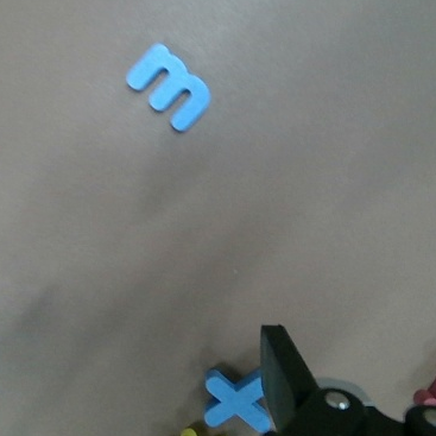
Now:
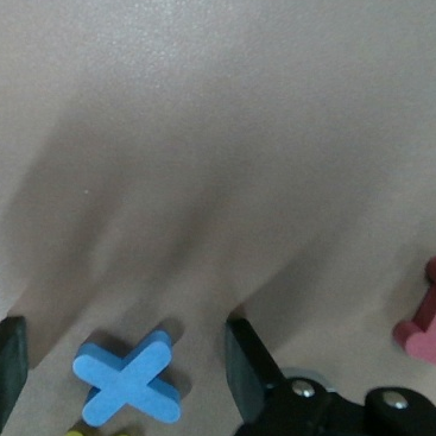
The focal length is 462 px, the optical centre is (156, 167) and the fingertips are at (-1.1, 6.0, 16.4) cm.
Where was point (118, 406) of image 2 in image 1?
[229, 415]
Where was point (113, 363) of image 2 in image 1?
[231, 385]
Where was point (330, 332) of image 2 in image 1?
[372, 388]
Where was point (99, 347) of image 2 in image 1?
[221, 373]
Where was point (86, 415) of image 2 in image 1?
[207, 417]
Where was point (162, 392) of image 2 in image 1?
[260, 410]
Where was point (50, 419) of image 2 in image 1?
[177, 417]
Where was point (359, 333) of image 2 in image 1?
[391, 393]
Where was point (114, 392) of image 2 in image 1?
[229, 405]
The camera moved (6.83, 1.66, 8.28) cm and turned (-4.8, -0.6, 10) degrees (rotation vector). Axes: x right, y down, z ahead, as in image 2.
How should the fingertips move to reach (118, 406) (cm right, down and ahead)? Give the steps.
In image 1: (229, 415)
Lens distortion: small
Without the rotation = (229, 415) rotated by (4.8, 0.6, -10) degrees = (268, 352)
Shift in x = 268 - 118 = 150 px
Pixels from centre = 268 - 156 = 112 px
Depth = (focal length * move right - pixels from centre * move ahead) / shift = (462 * 6.83 - 112 * 8.28) / 150 = (3155.46 - 927.36) / 150 = 2228.1 / 150 = 14.9 cm
Right of the camera = (x - centre x) * depth / focal length = (118 - 156) * 14.9 / 462 = -1.2 cm
Down from the camera = (y - centre y) * depth / focal length = (406 - 167) * 14.9 / 462 = 7.7 cm
Offset = (right, down, depth) - fingertips = (-1.2, 7.7, 14.9) - (-1.1, 6.0, 16.4) = (-0.1, 1.7, -1.5) cm
Is that point where the fingertips would close? maybe
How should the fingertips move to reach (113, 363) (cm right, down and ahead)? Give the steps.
In image 1: (231, 385)
Lens distortion: small
Without the rotation = (231, 385) rotated by (4.8, 0.6, -10) degrees = (266, 324)
Shift in x = 266 - 113 = 153 px
Pixels from centre = 266 - 156 = 110 px
Depth = (focal length * move right - pixels from centre * move ahead) / shift = (462 * 6.83 - 110 * 8.28) / 153 = (3155.46 - 910.8) / 153 = 2244.66 / 153 = 14.7 cm
Right of the camera = (x - centre x) * depth / focal length = (113 - 156) * 14.7 / 462 = -1.4 cm
Down from the camera = (y - centre y) * depth / focal length = (363 - 167) * 14.7 / 462 = 6.2 cm
Offset = (right, down, depth) - fingertips = (-1.4, 6.2, 14.7) - (-1.1, 6.0, 16.4) = (-0.3, 0.2, -1.7) cm
Is that point where the fingertips would close? yes
